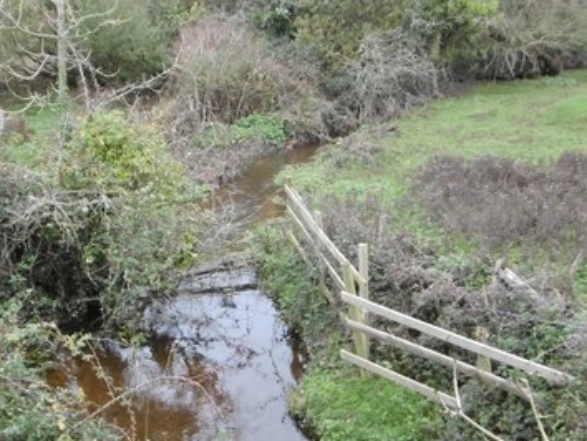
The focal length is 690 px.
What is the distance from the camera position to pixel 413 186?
14365 millimetres

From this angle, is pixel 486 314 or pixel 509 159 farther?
pixel 509 159

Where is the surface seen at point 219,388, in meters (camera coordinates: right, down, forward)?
(-1.00, 2.28, 9.17)

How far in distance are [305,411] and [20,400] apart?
3785 millimetres

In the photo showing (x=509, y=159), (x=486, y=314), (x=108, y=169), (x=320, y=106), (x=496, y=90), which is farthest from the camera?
(x=496, y=90)

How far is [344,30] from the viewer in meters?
23.3

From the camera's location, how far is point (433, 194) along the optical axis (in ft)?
43.8

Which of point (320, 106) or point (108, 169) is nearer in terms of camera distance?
point (108, 169)

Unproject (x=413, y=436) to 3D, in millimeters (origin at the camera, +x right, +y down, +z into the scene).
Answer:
(1310, 2375, 7572)

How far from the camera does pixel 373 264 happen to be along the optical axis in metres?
9.20

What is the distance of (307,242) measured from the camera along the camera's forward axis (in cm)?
1118

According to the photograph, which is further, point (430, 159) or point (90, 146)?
point (430, 159)

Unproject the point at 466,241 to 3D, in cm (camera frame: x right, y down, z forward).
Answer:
(270, 33, 1096)

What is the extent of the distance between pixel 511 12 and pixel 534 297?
2073 centimetres

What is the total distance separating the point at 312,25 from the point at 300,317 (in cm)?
1527

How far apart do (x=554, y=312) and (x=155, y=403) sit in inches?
192

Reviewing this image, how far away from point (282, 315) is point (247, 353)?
1105 mm

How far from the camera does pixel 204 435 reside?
821 centimetres

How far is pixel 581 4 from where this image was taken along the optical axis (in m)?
26.1

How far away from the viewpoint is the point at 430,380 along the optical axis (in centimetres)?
804

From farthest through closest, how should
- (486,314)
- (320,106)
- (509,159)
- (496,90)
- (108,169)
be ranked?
(496,90) → (320,106) → (509,159) → (108,169) → (486,314)

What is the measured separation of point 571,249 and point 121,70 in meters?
17.2

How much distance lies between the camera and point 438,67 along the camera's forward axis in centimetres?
2518
